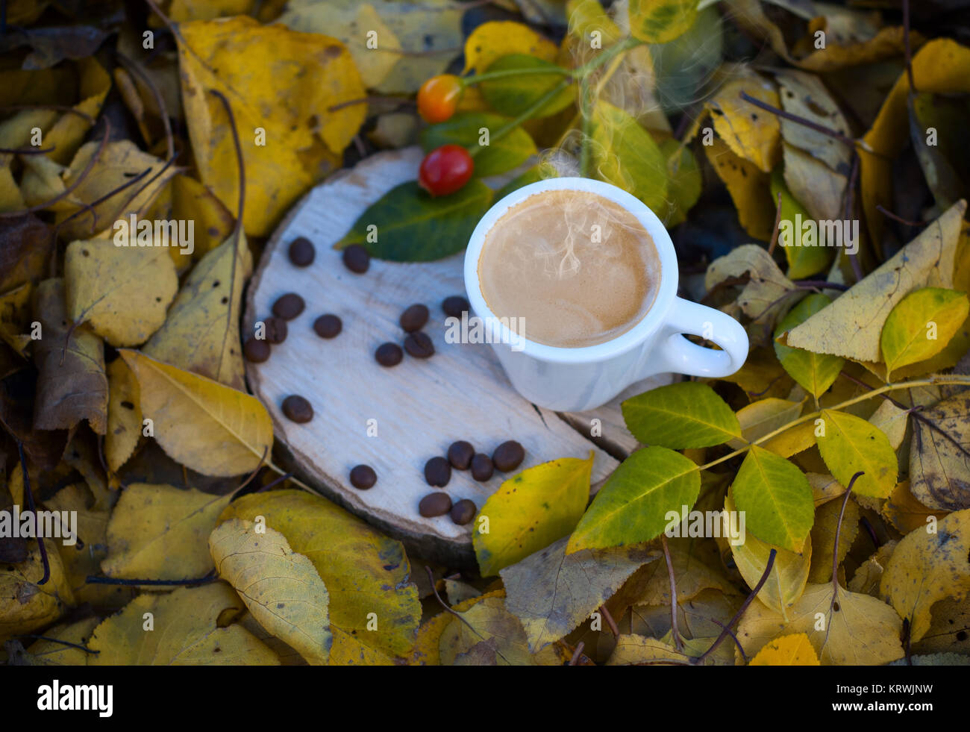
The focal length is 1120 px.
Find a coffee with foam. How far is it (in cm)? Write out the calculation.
Pixel: (569, 268)
Edge pixels: (478, 260), (659, 279)
Span in the image = √((659 − 478)² + (279 − 260)²) = 182 px
True span ≈ 6.2 cm
Distance = focal length × true span / span in the image = 1120 × 6.2 / 182 = 38.2 cm
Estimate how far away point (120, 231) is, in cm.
42.2
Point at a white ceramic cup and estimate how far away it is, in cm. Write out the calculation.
Pixel: (626, 348)
Edge pixels: (465, 288), (744, 358)
Span in the image = √((744 − 465)² + (358 − 288)²) = 288 px
True span ≈ 9.7 cm
Distance = focal length × true span / span in the image = 1120 × 9.7 / 288 = 37.7 cm
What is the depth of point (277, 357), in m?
0.427
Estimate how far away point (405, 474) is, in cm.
40.8
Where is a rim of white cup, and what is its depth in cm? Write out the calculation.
Pixel: (604, 346)
Edge pixels: (465, 259), (676, 284)
Span in the image = √((676 − 465)² + (284 − 259)²) = 212 px
True span ≈ 7.1 cm
Distance = focal length × true span / span in the image = 1120 × 7.1 / 212 = 37.5 cm
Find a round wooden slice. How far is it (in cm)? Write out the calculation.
Pixel: (401, 389)
Edge pixels: (277, 230), (489, 495)
Span in the image = √((489 − 277)² + (495 − 230)²) = 339 px
True span ≈ 12.7 cm
Distance = focal length × true span / span in the image = 1120 × 12.7 / 339 = 42.0 cm
